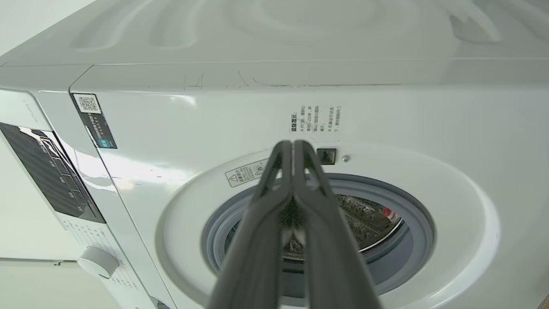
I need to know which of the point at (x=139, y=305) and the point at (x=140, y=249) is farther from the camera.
The point at (x=139, y=305).
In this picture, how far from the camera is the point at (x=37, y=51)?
Approx. 35.7 cm.
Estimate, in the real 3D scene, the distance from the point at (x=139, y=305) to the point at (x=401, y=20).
Approx. 66.0 cm.
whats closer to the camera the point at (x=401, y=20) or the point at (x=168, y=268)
The point at (x=401, y=20).
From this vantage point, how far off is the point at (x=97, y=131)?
Approx. 32.3 cm.
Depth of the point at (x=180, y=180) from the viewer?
Approx. 36.3 cm.
